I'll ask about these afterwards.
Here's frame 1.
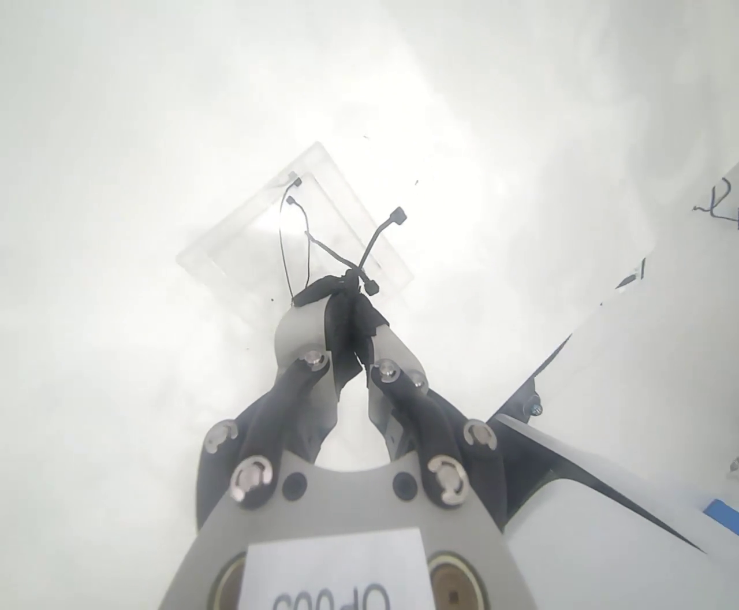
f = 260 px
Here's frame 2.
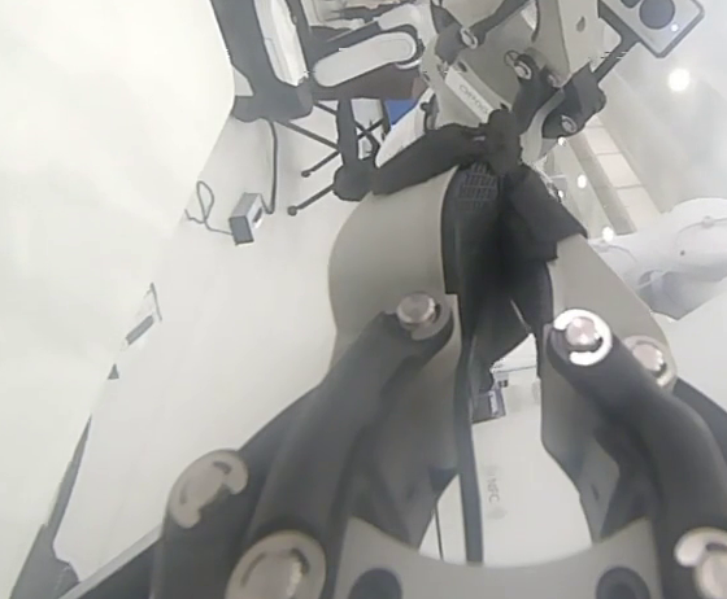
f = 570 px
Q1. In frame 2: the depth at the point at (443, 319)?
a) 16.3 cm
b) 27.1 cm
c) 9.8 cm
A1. c

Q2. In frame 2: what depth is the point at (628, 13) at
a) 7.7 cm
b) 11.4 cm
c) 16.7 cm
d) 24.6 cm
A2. d

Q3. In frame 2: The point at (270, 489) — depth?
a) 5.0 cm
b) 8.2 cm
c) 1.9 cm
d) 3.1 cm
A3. b

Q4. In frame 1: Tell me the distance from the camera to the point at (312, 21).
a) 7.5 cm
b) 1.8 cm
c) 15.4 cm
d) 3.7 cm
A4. c

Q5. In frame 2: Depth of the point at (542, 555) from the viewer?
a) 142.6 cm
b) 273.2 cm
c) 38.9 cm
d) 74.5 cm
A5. c

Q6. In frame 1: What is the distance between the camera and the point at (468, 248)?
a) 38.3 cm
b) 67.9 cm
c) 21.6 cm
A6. c

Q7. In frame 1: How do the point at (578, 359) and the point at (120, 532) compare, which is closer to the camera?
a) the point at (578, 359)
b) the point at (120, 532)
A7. b

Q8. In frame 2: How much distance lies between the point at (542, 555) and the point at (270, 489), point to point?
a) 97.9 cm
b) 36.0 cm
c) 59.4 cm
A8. b

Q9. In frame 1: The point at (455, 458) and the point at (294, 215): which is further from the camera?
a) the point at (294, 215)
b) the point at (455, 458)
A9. a

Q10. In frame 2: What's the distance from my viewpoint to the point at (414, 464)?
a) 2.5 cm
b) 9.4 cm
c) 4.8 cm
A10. b

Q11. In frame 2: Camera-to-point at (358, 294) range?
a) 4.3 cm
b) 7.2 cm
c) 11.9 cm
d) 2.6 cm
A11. c

